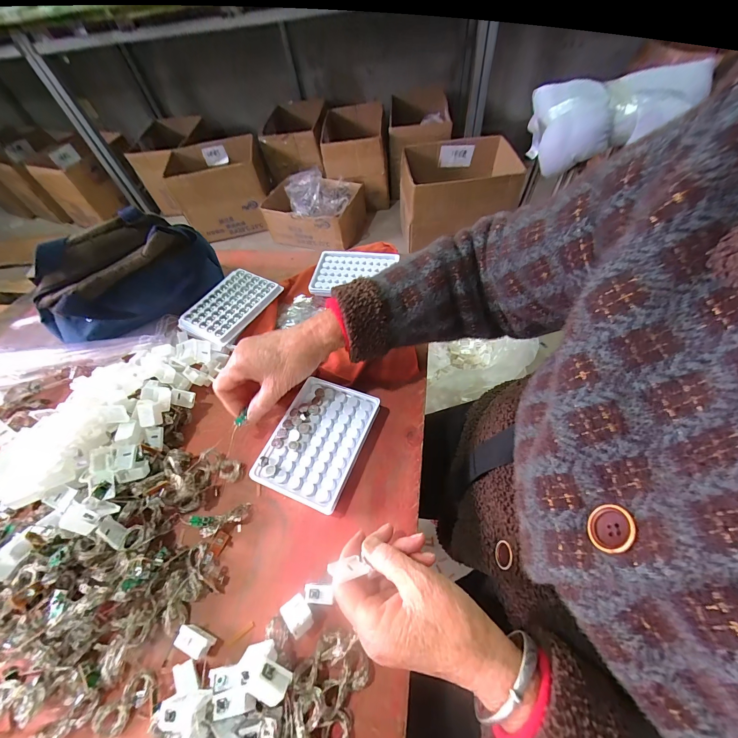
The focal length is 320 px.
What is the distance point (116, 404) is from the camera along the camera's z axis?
33.6cm

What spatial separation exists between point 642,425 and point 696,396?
26 mm

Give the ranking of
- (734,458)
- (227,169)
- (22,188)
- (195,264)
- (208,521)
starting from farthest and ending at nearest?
(22,188)
(227,169)
(195,264)
(208,521)
(734,458)

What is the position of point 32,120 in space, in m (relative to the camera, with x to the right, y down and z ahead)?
(-1.785, -1.318, 1.688)

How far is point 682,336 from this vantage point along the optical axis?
0.540ft

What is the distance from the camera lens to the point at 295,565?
0.30m

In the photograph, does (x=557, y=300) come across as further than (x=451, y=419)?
No

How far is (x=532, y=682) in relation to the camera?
7.55 inches

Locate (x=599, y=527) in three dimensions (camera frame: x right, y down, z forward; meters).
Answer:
(0.123, 0.085, 0.170)

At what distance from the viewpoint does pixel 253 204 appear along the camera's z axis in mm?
1363

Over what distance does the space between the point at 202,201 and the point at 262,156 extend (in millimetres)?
324

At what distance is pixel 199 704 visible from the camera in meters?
0.22

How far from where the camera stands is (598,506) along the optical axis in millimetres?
174

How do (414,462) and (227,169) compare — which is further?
(227,169)

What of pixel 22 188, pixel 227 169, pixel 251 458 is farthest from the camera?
pixel 22 188

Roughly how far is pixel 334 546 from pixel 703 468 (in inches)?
10.84

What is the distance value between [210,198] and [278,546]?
150.8 centimetres

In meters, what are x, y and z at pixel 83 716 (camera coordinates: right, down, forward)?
(-0.225, 0.273, 0.250)

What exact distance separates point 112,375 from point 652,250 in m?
0.52

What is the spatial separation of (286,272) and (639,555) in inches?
21.11

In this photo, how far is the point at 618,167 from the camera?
0.21 m

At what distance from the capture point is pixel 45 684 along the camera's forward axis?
0.822ft

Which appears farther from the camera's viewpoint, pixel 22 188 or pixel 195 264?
pixel 22 188
